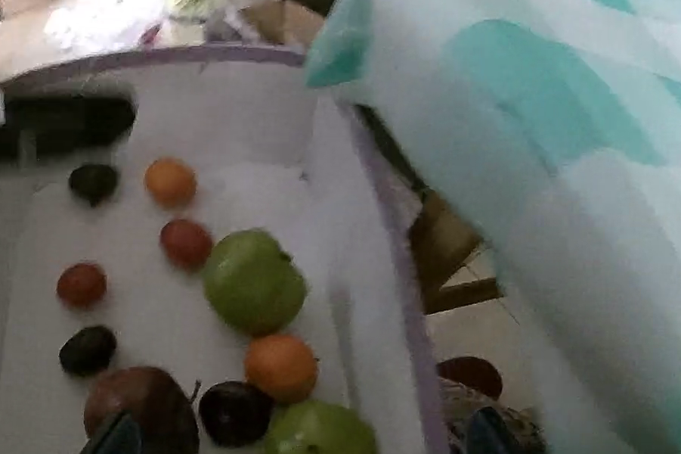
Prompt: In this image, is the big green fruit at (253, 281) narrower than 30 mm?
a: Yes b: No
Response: b: No

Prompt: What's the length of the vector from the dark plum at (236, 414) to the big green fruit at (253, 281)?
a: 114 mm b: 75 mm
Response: b: 75 mm

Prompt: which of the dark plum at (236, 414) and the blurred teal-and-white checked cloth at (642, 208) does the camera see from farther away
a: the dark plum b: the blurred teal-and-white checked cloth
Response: a: the dark plum

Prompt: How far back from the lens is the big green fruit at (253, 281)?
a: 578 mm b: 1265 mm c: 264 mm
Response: c: 264 mm

